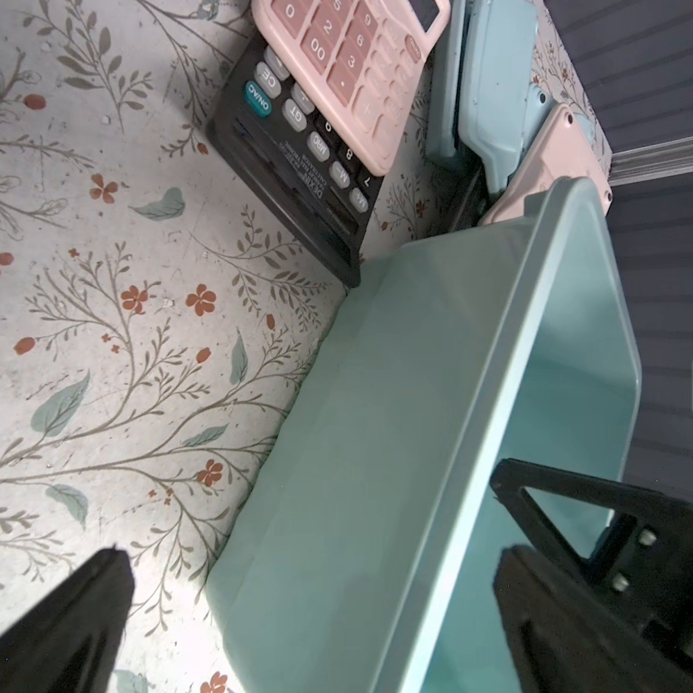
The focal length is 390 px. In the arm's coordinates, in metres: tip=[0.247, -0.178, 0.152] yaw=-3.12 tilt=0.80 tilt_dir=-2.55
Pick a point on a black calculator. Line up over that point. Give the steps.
Black calculator: pixel (269, 131)
Where the gripper would land: (131, 434)
Offset right in the picture ≈ 0.065 m
Offset up in the picture ≈ 0.150 m
Picture right, in the arm's axes = (cos(yaw), sin(yaw)) = (cos(-3.12), sin(-3.12)) = (-1.000, -0.022)
Picture up, in the arm's axes = (-sin(yaw), cos(yaw)) = (0.022, -1.000)
Move = offset right × picture right + offset up × picture up = 0.065 × (-1.000, -0.022) + 0.150 × (0.022, -1.000) = (-0.062, -0.151) m
Target = tip + move = (0.247, -0.178) + (-0.062, -0.151) = (0.185, -0.329) m
Length of the move = √((-0.062)² + (-0.151)²) = 0.163 m
Lined up already (within 0.02 m)? 0.163 ≥ 0.02, so no
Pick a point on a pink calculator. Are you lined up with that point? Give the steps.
Pink calculator: pixel (353, 49)
Where the gripper would land: (131, 434)
Offset right in the picture ≈ 0.120 m
Offset up in the picture ≈ 0.204 m
Picture right, in the arm's axes = (cos(yaw), sin(yaw)) = (cos(-3.12), sin(-3.12)) = (-1.000, -0.022)
Picture up, in the arm's axes = (-sin(yaw), cos(yaw)) = (0.022, -1.000)
Move = offset right × picture right + offset up × picture up = 0.120 × (-1.000, -0.022) + 0.204 × (0.022, -1.000) = (-0.116, -0.207) m
Target = tip + move = (0.247, -0.178) + (-0.116, -0.207) = (0.131, -0.385) m
Length of the move = √((-0.116)² + (-0.207)²) = 0.237 m
Lined up (within 0.02 m)? 0.237 ≥ 0.02, so no
